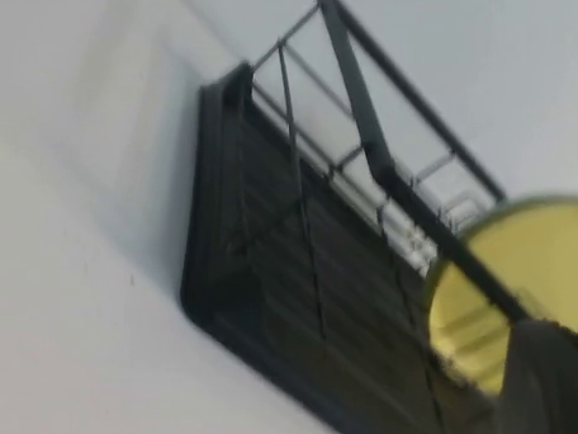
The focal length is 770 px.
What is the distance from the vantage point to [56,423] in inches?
11.46

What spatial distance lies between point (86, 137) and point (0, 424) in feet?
0.73

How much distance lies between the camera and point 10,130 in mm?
399

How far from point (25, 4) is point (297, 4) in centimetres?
30.9

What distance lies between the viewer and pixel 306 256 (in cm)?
51.5

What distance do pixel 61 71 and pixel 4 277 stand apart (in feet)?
0.66

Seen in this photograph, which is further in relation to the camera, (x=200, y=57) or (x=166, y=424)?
(x=200, y=57)

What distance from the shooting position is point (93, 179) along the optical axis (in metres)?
0.43

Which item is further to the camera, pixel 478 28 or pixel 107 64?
pixel 478 28

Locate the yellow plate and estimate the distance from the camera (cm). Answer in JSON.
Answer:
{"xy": [557, 282], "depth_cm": 60.6}

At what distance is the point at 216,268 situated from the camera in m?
0.43

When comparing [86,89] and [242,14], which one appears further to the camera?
[242,14]

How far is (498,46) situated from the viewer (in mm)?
767

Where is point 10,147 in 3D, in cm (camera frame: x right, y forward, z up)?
(-14.1, 38.9, 3.5)

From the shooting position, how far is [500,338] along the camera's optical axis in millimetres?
611

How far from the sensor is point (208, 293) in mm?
415

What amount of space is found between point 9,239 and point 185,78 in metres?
0.36

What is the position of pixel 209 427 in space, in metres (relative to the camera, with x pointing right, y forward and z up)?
(-0.037, 0.363, -0.099)
